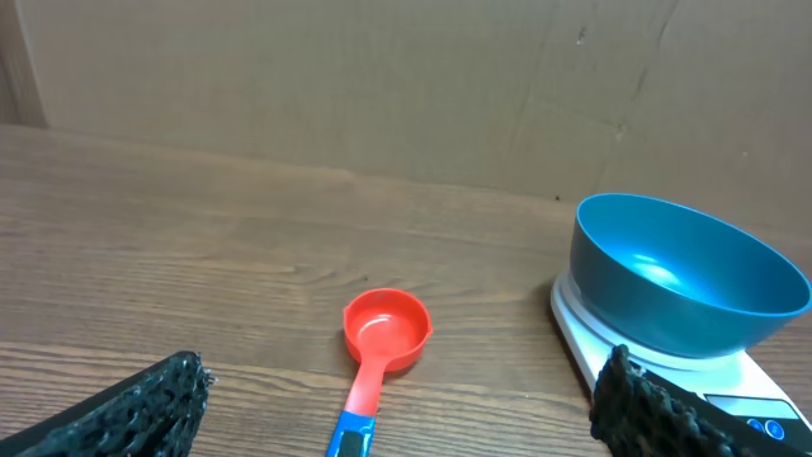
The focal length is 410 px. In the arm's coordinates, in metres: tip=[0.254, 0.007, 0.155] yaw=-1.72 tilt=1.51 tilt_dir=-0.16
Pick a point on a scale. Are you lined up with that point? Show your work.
Scale: pixel (726, 380)
Spot straight below the gripper: below the picture
Gap right in the picture ~ 0.271 m
Gap up in the picture ~ 0.149 m
Picture right, in the arm's axes = (cos(yaw), sin(yaw)) = (cos(-1.72), sin(-1.72)) = (-0.149, -0.989)
Picture up, in the arm's axes = (-sin(yaw), cos(yaw)) = (0.989, -0.149)
Move = gap right * picture right + gap up * picture up = 0.271 * (-0.149, -0.989) + 0.149 * (0.989, -0.149) = (0.107, -0.290) m
Target = tip + move = (0.254, 0.007) + (0.107, -0.290) = (0.361, -0.283) m
Distance to move = sqrt(0.107**2 + (-0.290)**2) = 0.309 m
Lined up (within 0.02 m)? 0.309 >= 0.02, so no
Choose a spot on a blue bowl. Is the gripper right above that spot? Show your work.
Blue bowl: pixel (683, 281)
Spot straight below the gripper: below the picture
Gap right in the picture ~ 0.282 m
Gap up in the picture ~ 0.245 m
Picture right, in the arm's axes = (cos(yaw), sin(yaw)) = (cos(-1.72), sin(-1.72)) = (-0.149, -0.989)
Picture up, in the arm's axes = (-sin(yaw), cos(yaw)) = (0.989, -0.149)
Move = gap right * picture right + gap up * picture up = 0.282 * (-0.149, -0.989) + 0.245 * (0.989, -0.149) = (0.200, -0.315) m
Target = tip + move = (0.254, 0.007) + (0.200, -0.315) = (0.454, -0.308) m
Distance to move = sqrt(0.200**2 + (-0.315)**2) = 0.373 m
Lined up (within 0.02 m)? 0.373 >= 0.02, so no
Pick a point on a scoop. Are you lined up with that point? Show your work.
Scoop: pixel (387, 323)
Spot straight below the gripper: below the picture
Gap right in the picture ~ 0.009 m
Gap up in the picture ~ 0.182 m
Picture right, in the arm's axes = (cos(yaw), sin(yaw)) = (cos(-1.72), sin(-1.72)) = (-0.149, -0.989)
Picture up, in the arm's axes = (-sin(yaw), cos(yaw)) = (0.989, -0.149)
Move = gap right * picture right + gap up * picture up = 0.009 * (-0.149, -0.989) + 0.182 * (0.989, -0.149) = (0.179, -0.036) m
Target = tip + move = (0.254, 0.007) + (0.179, -0.036) = (0.433, -0.029) m
Distance to move = sqrt(0.179**2 + (-0.036)**2) = 0.183 m
Lined up (within 0.02 m)? 0.183 >= 0.02, so no
